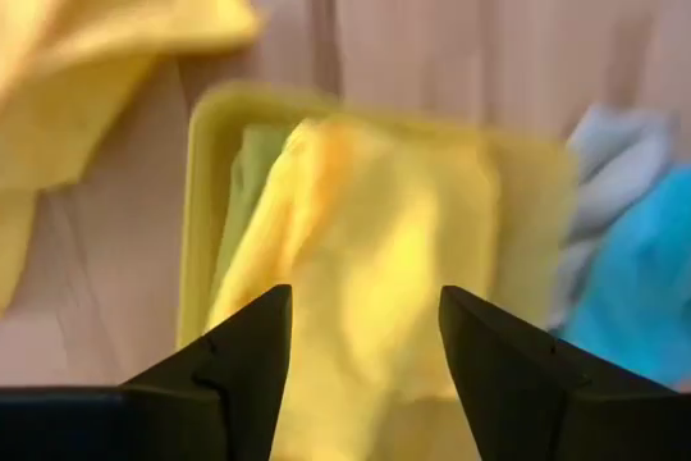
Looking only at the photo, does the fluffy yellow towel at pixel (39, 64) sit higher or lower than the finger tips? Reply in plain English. In the photo, the fluffy yellow towel at pixel (39, 64) appears higher than the finger tips.
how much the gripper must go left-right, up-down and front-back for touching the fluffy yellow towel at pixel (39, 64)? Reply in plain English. Roughly 12 centimetres to the left, 6 centimetres up and 6 centimetres forward.
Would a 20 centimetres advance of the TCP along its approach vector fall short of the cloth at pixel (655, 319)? no
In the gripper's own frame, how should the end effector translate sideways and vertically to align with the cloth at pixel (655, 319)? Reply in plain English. To line the gripper up with the cloth at pixel (655, 319) in its own frame, it should move 19 centimetres to the right and 8 centimetres down.
